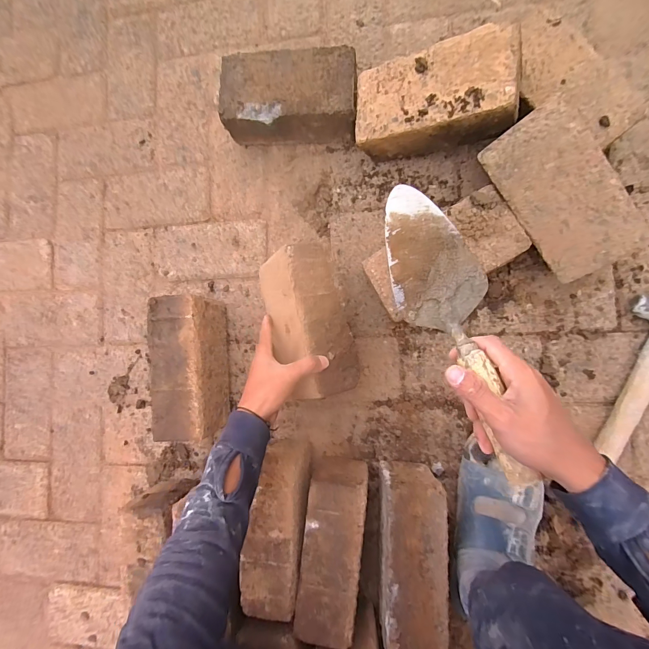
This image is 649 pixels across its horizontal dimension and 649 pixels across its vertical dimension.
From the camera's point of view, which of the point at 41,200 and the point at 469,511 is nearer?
the point at 469,511

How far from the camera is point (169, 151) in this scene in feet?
2.070

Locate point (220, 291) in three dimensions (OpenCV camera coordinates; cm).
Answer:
(-18.3, -5.9, 59.5)

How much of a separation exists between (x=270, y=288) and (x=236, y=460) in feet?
0.796

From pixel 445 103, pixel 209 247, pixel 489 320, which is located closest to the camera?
pixel 445 103

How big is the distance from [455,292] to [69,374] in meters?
0.697

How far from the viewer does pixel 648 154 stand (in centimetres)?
51.4

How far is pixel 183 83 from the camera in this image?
635mm

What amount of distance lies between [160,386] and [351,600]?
15.12 inches

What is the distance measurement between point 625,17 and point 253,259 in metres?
0.704

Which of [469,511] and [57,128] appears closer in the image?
[469,511]

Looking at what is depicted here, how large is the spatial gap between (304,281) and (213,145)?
1.197 feet

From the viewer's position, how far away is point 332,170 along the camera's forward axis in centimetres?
57.8

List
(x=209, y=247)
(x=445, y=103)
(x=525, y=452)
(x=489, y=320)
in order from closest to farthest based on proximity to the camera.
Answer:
(x=525, y=452) → (x=445, y=103) → (x=489, y=320) → (x=209, y=247)

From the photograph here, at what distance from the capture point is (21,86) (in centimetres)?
69.6

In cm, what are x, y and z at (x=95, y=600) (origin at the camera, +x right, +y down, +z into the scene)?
(-41.2, 49.7, 60.8)

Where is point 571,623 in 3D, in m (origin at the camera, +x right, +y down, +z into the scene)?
(0.161, 0.195, 0.220)

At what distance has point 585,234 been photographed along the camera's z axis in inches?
16.64

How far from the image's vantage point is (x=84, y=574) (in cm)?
60.9

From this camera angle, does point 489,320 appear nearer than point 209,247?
Yes

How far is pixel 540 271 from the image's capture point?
0.524m

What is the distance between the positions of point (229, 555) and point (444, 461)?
1.140ft

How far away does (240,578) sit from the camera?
18.12 inches
